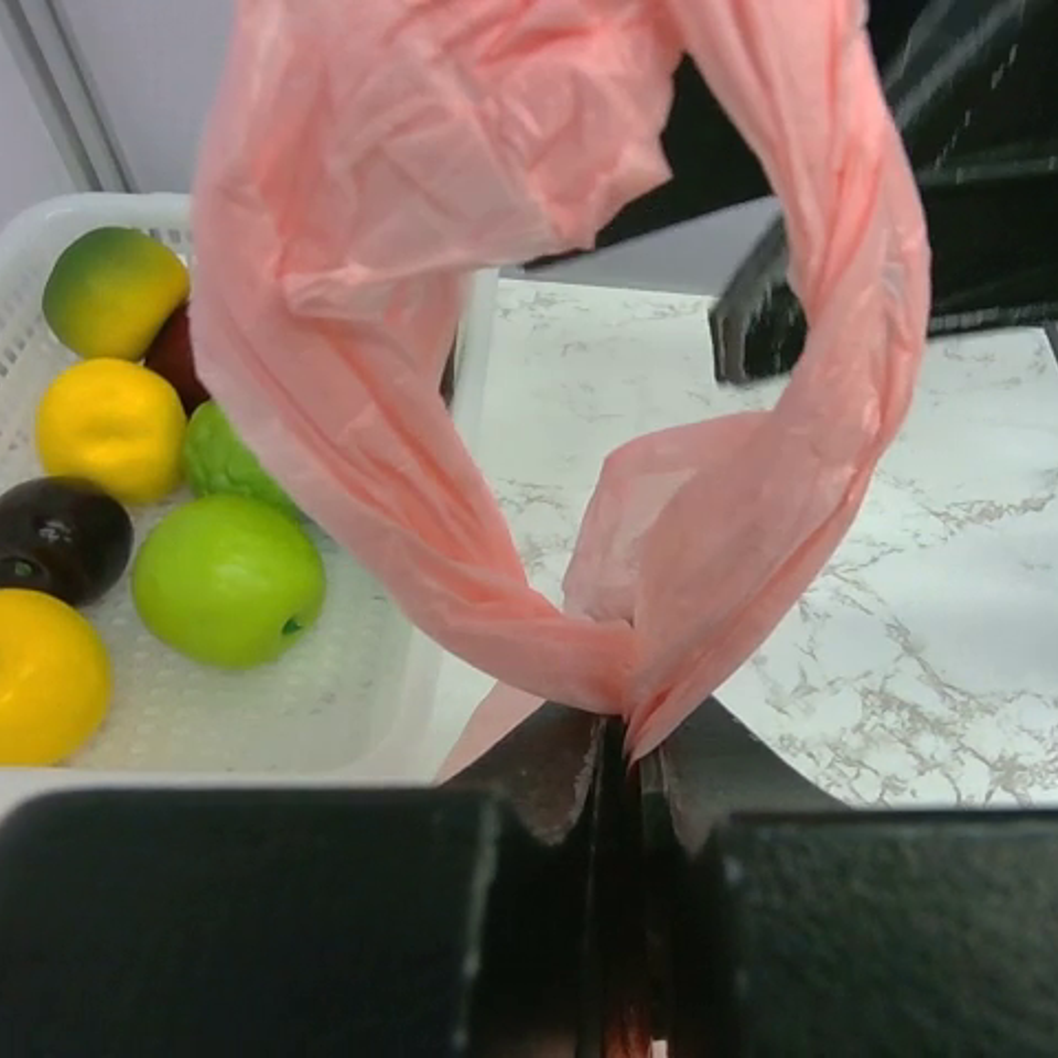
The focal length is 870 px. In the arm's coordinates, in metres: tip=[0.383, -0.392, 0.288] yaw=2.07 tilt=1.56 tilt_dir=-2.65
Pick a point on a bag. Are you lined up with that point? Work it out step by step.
Bag: pixel (402, 144)
Going straight down, the gripper lands at: (617, 980)
Gap right in the image ≈ -0.026 m
Gap up in the image ≈ 0.007 m
Image right, in the arm's axes = (cos(yaw), sin(yaw)) = (cos(2.07), sin(2.07)) = (-0.479, 0.878)
Image up, in the arm's axes = (-sin(yaw), cos(yaw)) = (-0.878, -0.479)
Move = gap right × image right + gap up × image up = -0.026 × (-0.479, 0.878) + 0.007 × (-0.878, -0.479) = (0.006, -0.026) m
Target = tip + move = (0.383, -0.392) + (0.006, -0.026) = (0.389, -0.418) m
Distance to move = √(0.006² + (-0.026)²) = 0.027 m
Lined up (within 0.02 m)? 0.027 ≥ 0.02, so no
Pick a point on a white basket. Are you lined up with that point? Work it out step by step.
White basket: pixel (338, 710)
Going straight down, the gripper lands at: (617, 980)
Gap right in the image ≈ -0.137 m
Gap up in the image ≈ 0.116 m
Image right, in the arm's axes = (cos(yaw), sin(yaw)) = (cos(2.07), sin(2.07)) = (-0.479, 0.878)
Image up, in the arm's axes = (-sin(yaw), cos(yaw)) = (-0.878, -0.479)
Move = gap right × image right + gap up × image up = -0.137 × (-0.479, 0.878) + 0.116 × (-0.878, -0.479) = (-0.036, -0.176) m
Target = tip + move = (0.383, -0.392) + (-0.036, -0.176) = (0.347, -0.568) m
Distance to move = √((-0.036)² + (-0.176)²) = 0.180 m
Lined up (within 0.02 m)? 0.180 ≥ 0.02, so no
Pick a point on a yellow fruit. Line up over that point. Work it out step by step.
Yellow fruit: pixel (109, 413)
Going straight down, the gripper lands at: (617, 980)
Gap right in the image ≈ -0.263 m
Gap up in the image ≈ 0.243 m
Image right, in the arm's axes = (cos(yaw), sin(yaw)) = (cos(2.07), sin(2.07)) = (-0.479, 0.878)
Image up, in the arm's axes = (-sin(yaw), cos(yaw)) = (-0.878, -0.479)
Move = gap right × image right + gap up × image up = -0.263 × (-0.479, 0.878) + 0.243 × (-0.878, -0.479) = (-0.087, -0.347) m
Target = tip + move = (0.383, -0.392) + (-0.087, -0.347) = (0.296, -0.739) m
Distance to move = √((-0.087)² + (-0.347)²) = 0.358 m
Lined up to begin with (within 0.02 m)? 0.358 ≥ 0.02, so no
